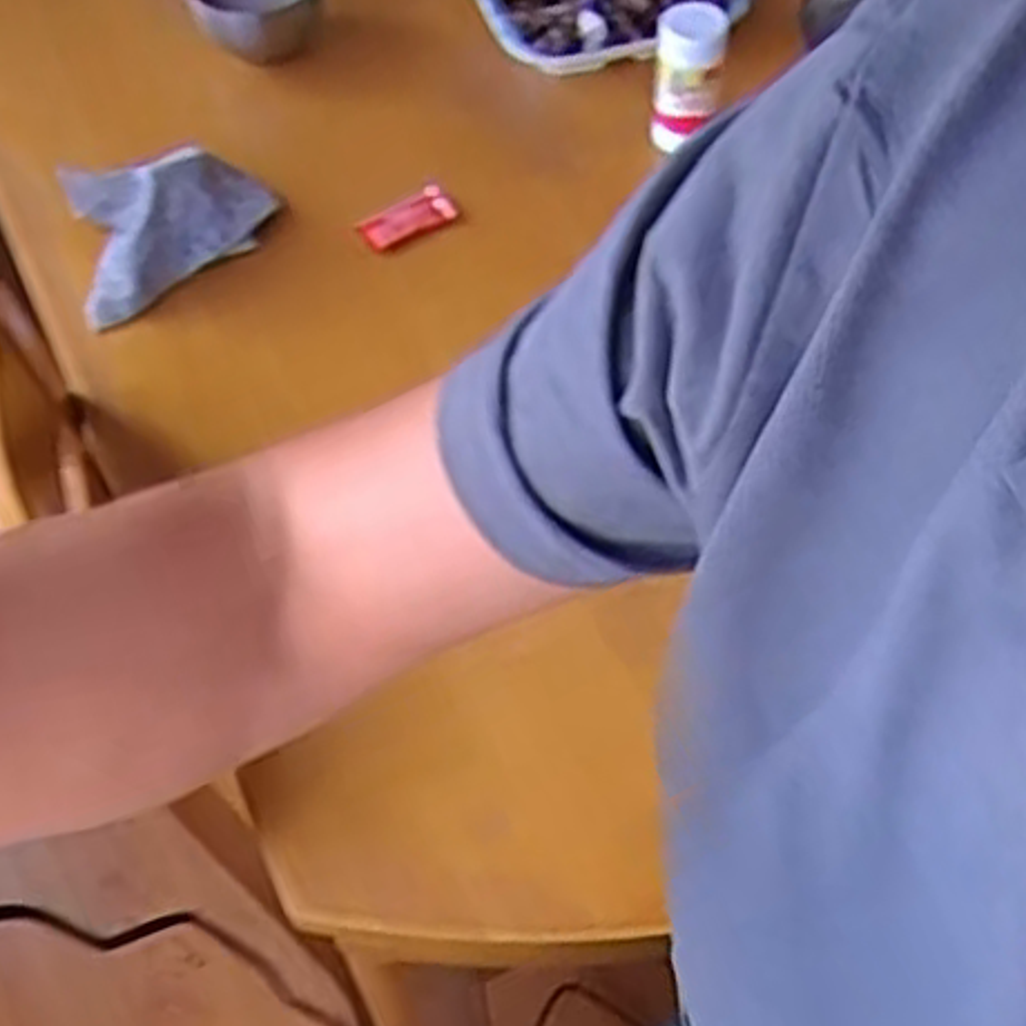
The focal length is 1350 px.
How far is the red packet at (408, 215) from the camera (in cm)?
108.4
